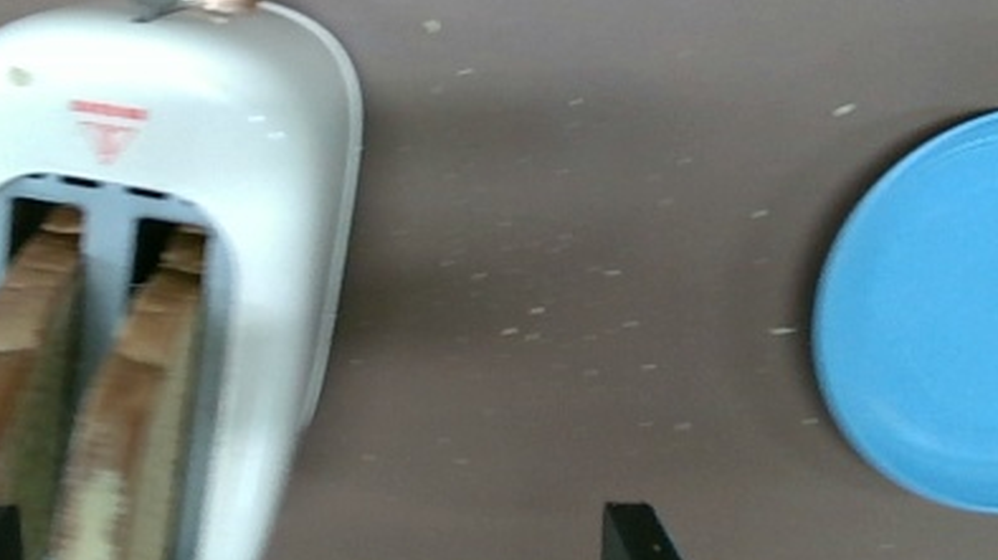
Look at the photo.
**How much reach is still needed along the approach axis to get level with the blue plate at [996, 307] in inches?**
11.8

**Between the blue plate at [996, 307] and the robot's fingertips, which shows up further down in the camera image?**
The robot's fingertips.

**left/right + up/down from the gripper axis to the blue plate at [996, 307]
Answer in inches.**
right: 12.0 / down: 1.5

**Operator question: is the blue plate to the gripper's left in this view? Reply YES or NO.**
NO.

